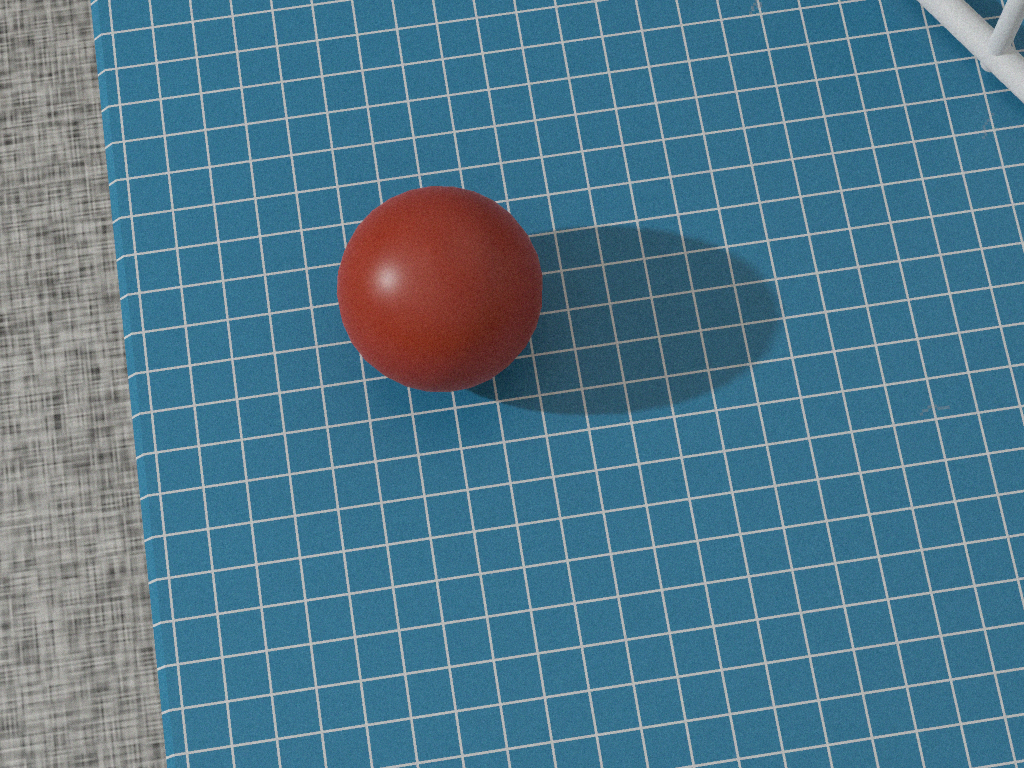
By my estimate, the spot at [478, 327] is 404 mm from the camera.
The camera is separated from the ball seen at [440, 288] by 401 mm.
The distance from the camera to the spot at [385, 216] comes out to 410 mm.
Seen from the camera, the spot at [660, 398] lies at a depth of 437 mm.
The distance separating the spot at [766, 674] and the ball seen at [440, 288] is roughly 104 mm.
